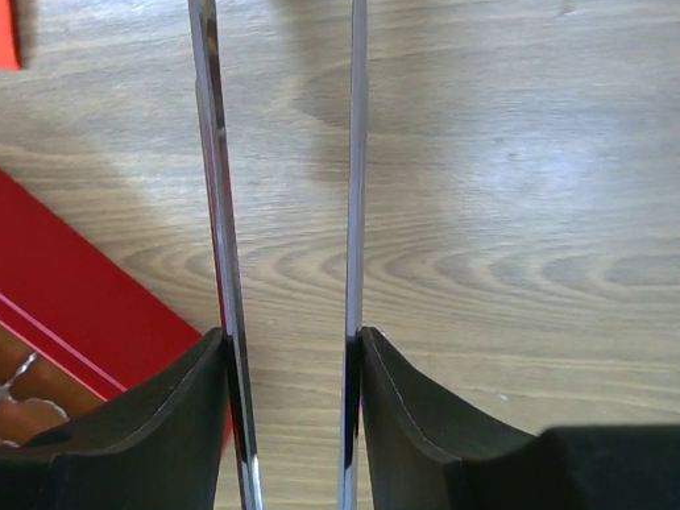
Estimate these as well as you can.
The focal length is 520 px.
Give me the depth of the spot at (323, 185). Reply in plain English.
The spot at (323, 185) appears at a camera distance of 203 millimeters.
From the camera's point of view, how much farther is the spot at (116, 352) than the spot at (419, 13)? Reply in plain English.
Relative to the camera, the spot at (116, 352) is deeper than the spot at (419, 13) by 32 millimeters.
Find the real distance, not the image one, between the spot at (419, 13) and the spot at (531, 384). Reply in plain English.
From the spot at (419, 13) to the spot at (531, 384) it is 163 millimeters.
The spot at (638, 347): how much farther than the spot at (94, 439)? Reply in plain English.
Relative to the camera, the spot at (638, 347) is deeper than the spot at (94, 439) by 150 millimeters.
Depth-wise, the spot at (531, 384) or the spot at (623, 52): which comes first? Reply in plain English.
Looking at the spot at (531, 384) and the spot at (623, 52), what sits nearer the lens is the spot at (623, 52).
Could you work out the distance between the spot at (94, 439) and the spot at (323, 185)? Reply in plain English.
The distance from the spot at (94, 439) to the spot at (323, 185) is 146 millimeters.
